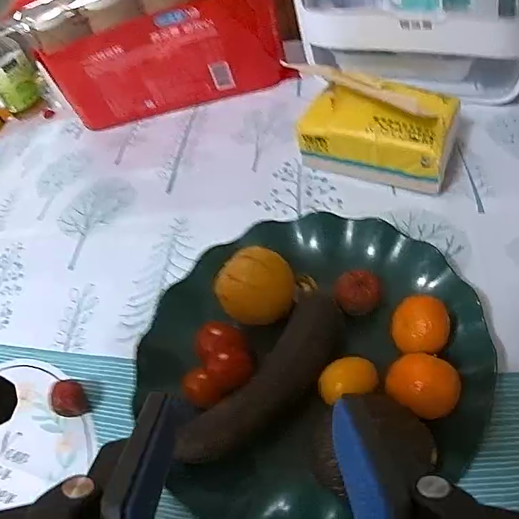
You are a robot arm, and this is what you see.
Q: Distance of the red package at (139, 35) from the lens? Measure in m. Answer in JSON.
A: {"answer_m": 0.407}
Q: For a 0.03 metres opening, is the large yellow fruit at (253, 287) narrow enough? Answer in JSON.
A: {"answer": false}
Q: Which sits further from the lens, the dark green plate or the white storage case? Answer in JSON.
A: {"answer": "white storage case"}
Q: Give the depth of the yellow tissue pack at (352, 134) relative to the camera. Measure in m. Answer in JSON.
A: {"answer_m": 0.340}
Q: please estimate depth for the large yellow fruit at (253, 287)
Measure in m. Answer in JSON.
A: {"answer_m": 0.278}
